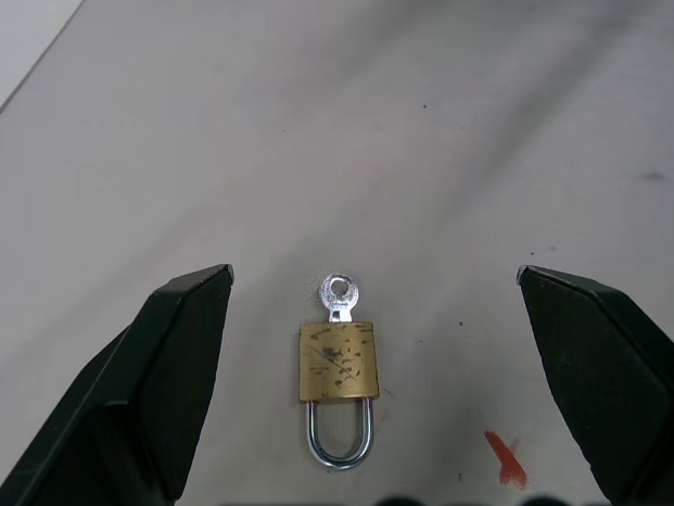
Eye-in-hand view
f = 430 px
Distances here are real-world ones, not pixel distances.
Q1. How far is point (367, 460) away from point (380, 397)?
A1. 1.7 cm

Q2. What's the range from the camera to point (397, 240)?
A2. 14.2 cm

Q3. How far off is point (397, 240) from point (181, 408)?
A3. 9.0 cm

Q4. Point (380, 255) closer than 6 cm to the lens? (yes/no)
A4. No

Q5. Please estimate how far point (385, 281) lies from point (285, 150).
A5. 6.4 cm

